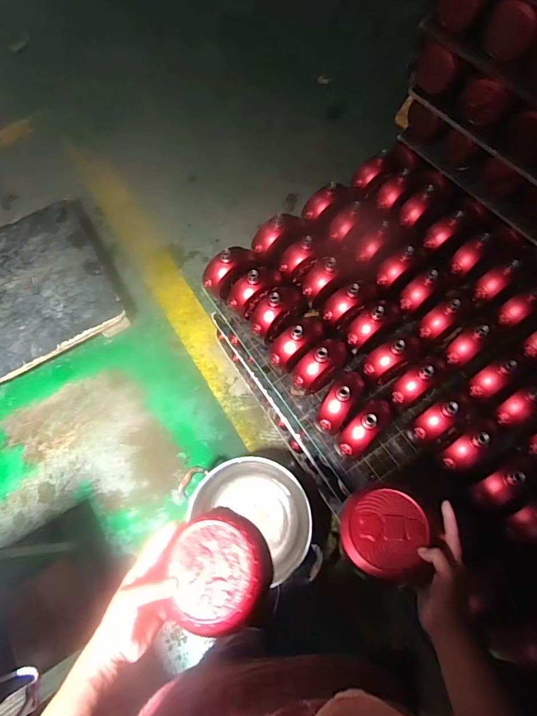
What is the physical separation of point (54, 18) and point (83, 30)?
14.2 centimetres

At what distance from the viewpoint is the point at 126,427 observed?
4.617 feet

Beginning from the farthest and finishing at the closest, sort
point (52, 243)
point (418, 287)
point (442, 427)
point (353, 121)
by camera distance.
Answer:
point (353, 121) > point (52, 243) > point (418, 287) > point (442, 427)

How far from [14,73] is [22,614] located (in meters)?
2.445

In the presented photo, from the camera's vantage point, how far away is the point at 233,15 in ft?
6.936

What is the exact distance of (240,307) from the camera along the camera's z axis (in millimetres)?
965

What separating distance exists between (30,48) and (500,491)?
9.224 feet

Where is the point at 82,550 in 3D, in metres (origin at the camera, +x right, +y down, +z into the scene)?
(-0.559, 0.579, 1.258)

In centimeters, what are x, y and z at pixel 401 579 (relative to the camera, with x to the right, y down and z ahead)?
(17.9, 29.8, 56.3)

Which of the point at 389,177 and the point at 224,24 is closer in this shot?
the point at 389,177

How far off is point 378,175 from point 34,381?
1294 mm

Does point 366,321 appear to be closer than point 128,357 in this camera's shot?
Yes

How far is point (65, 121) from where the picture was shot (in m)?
1.909

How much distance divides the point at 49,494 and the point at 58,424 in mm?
226

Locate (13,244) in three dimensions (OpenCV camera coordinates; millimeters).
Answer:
(-936, -415, 1536)

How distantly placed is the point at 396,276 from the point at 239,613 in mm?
746

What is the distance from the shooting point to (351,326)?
0.930m

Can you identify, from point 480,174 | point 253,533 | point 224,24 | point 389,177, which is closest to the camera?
point 253,533

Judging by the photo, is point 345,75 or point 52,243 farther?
point 345,75

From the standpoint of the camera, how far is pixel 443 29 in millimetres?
1061

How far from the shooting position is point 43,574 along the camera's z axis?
1.176 meters

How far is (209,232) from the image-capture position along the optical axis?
5.422 ft

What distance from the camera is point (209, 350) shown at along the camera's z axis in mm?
1498
